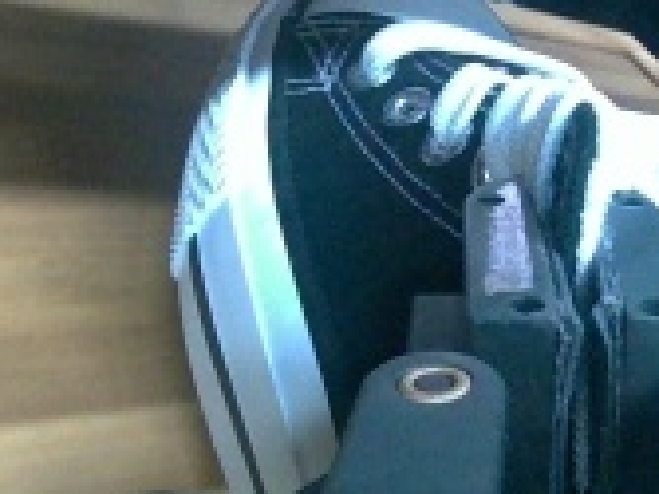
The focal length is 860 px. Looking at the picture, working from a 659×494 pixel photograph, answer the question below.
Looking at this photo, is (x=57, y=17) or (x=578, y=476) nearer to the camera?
(x=578, y=476)

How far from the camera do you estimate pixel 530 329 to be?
0.259 ft

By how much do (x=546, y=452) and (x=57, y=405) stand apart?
10.7cm

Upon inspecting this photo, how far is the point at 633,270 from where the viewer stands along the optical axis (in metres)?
0.086

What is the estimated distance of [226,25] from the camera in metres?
0.291

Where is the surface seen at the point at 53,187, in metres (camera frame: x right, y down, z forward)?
(-0.061, -0.014, 0.204)

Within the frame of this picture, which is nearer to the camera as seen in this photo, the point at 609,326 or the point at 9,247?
the point at 609,326

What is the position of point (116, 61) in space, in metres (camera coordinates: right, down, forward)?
(-0.058, -0.052, 0.251)

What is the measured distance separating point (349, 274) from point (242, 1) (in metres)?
0.205

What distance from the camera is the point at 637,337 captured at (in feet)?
0.254

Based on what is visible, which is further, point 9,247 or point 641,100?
point 641,100

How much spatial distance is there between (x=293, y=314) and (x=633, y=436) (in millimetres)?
54

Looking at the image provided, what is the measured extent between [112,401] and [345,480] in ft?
0.367

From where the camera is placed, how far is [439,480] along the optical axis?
6.2 centimetres

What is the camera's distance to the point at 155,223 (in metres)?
0.208

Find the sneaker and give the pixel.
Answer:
[317,203]

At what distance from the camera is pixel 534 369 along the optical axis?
79 millimetres

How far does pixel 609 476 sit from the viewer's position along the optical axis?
8.0cm
